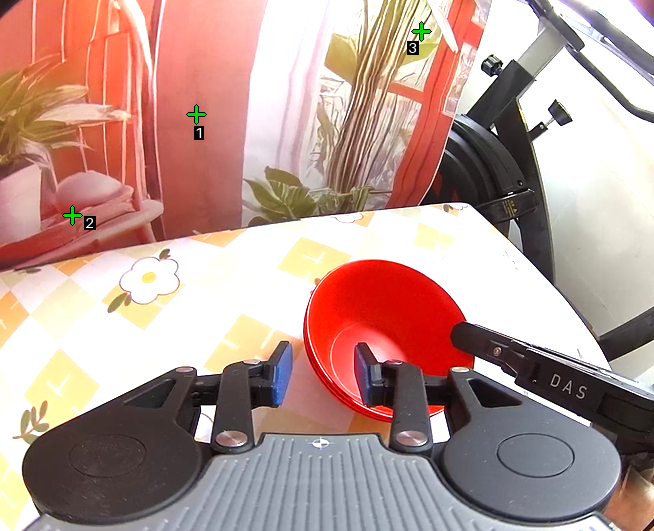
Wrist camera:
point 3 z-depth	31.8 cm
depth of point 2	27.7 cm
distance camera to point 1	29.4 cm
